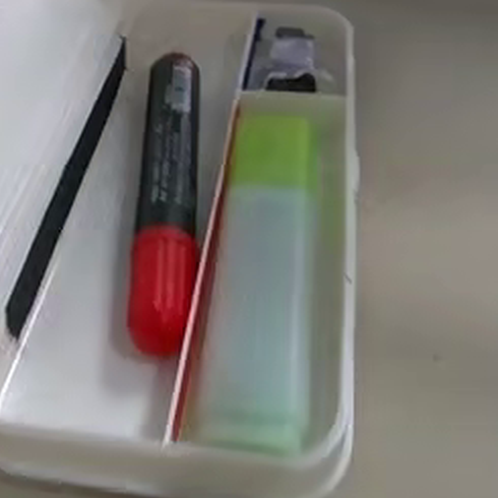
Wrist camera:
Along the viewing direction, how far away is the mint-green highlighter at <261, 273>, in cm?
21.0 centimetres

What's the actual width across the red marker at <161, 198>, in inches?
0.7 inches

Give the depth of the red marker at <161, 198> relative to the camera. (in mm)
227 millimetres

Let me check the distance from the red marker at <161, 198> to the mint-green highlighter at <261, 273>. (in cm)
3.7 centimetres

